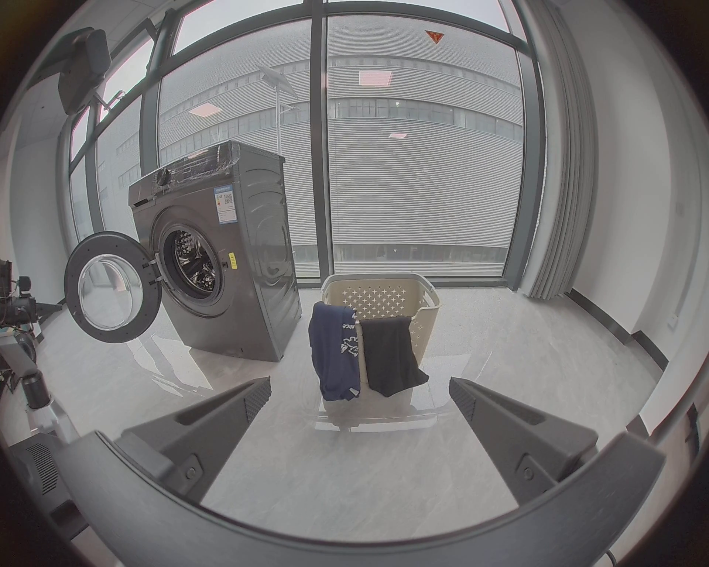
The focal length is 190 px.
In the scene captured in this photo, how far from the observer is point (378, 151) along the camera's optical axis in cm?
103.6

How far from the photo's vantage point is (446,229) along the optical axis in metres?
1.257

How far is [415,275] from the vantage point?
2.400 ft

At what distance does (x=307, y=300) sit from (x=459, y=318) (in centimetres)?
95.7

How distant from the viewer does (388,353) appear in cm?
54.8

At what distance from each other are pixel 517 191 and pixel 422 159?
799 mm

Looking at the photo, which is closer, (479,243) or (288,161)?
(288,161)

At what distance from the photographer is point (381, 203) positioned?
118.9 centimetres

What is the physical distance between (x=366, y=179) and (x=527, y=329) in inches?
53.03

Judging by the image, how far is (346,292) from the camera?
0.767 metres

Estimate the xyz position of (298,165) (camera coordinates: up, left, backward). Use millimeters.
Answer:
(727, 346, -1050)

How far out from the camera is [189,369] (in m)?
0.682

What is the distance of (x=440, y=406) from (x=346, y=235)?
1111 millimetres

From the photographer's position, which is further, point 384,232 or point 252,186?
point 384,232

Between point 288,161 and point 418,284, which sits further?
point 288,161

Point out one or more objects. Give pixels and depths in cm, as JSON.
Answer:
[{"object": "basket", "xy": [379, 295], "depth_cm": 77.8}, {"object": "navy garment", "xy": [333, 350], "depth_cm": 51.6}]

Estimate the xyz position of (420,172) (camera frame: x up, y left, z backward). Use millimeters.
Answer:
(705, -419, -1088)

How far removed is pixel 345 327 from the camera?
505mm
